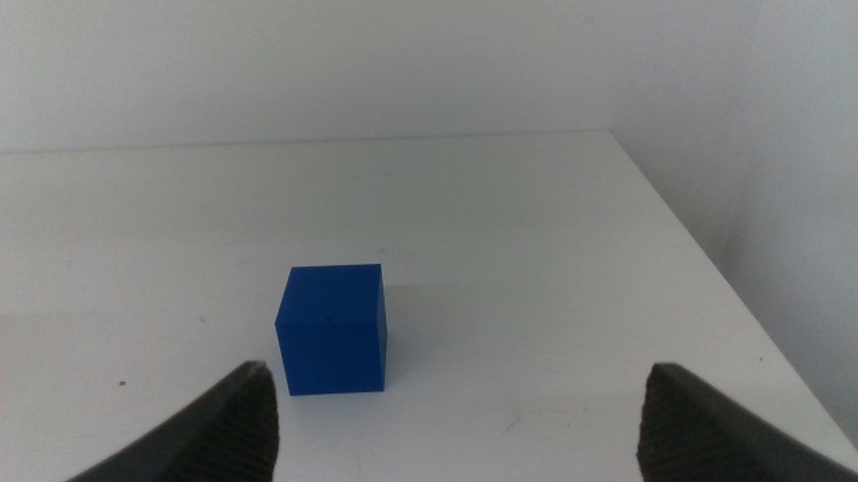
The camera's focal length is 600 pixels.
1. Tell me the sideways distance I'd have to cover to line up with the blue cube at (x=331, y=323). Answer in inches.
2.1 in to the left, approximately.
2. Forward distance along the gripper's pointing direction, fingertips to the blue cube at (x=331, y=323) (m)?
0.163 m.
